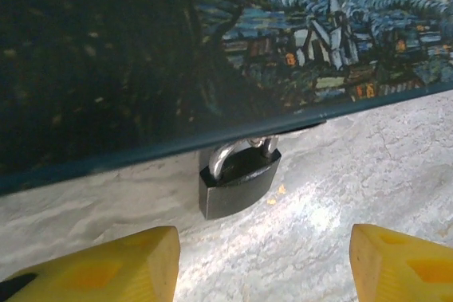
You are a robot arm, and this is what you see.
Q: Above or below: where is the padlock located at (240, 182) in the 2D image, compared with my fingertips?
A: above
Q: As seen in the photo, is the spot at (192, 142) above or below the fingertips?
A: above
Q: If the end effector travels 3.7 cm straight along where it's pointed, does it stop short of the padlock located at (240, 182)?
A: no
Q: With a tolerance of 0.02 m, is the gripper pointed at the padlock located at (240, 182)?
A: yes
